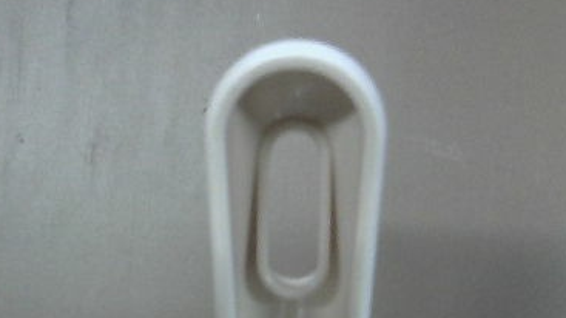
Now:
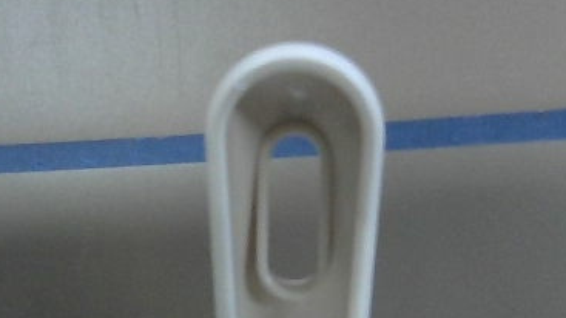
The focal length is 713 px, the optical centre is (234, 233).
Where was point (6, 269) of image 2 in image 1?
out of view
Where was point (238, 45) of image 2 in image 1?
out of view
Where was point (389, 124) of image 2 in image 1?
out of view
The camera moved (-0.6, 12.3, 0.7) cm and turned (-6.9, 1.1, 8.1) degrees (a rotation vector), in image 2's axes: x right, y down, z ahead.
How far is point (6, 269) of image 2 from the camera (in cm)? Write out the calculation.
Same point in image 1: out of view, so can't triangulate
Depth ~ 25.7 cm
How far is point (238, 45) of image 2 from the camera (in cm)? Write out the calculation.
Same point in image 1: out of view, so can't triangulate
Depth ~ 24.3 cm
